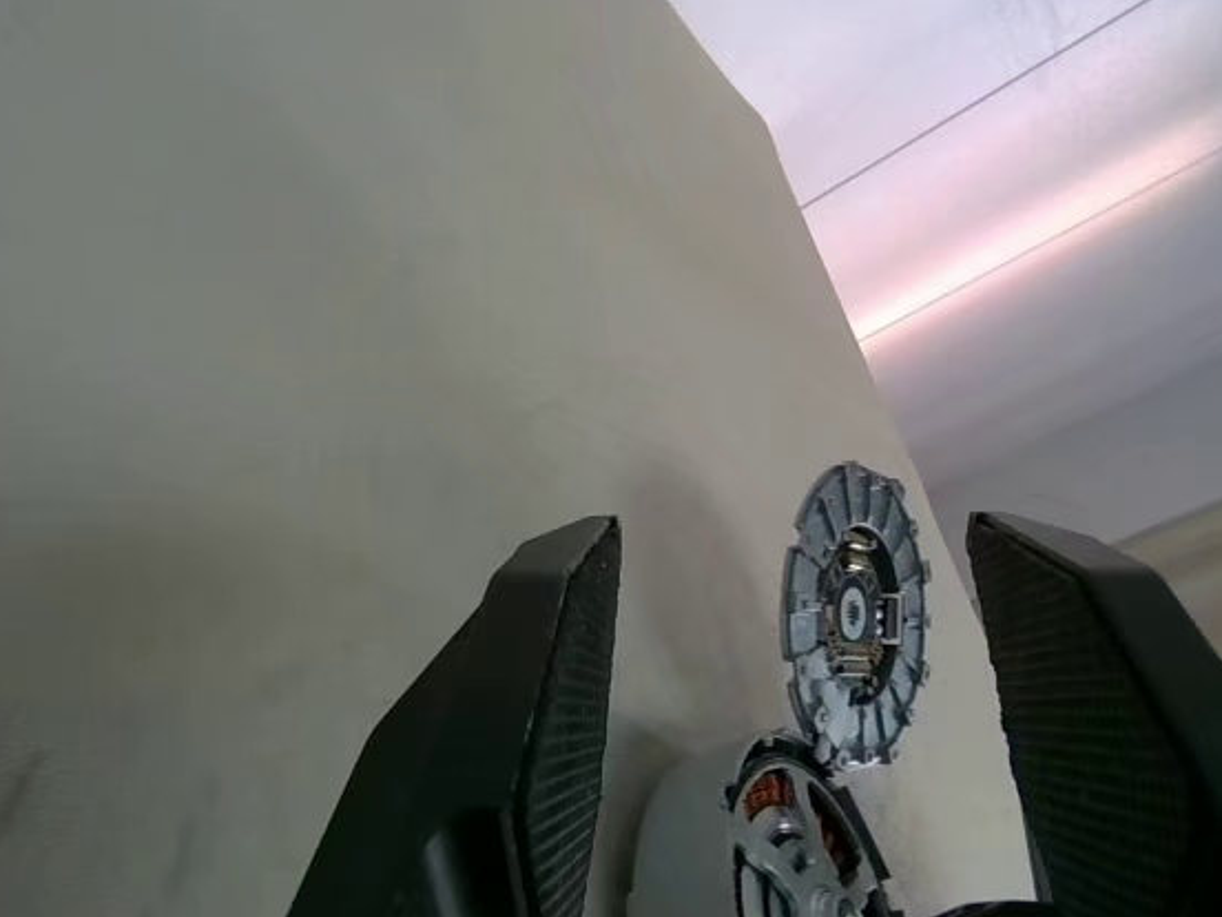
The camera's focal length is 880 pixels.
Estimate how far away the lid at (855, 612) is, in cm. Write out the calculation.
Physical size: about 9.2 cm
Endpoints: (855, 464), (855, 765)
Apparent size = 765 - 464 = 301 px
Depth = focal length * physical size / apparent size = 880 * 9.2 / 301 = 26.9 cm
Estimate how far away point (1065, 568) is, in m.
0.081
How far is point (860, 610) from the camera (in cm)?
27.6
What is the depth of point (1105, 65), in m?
0.927
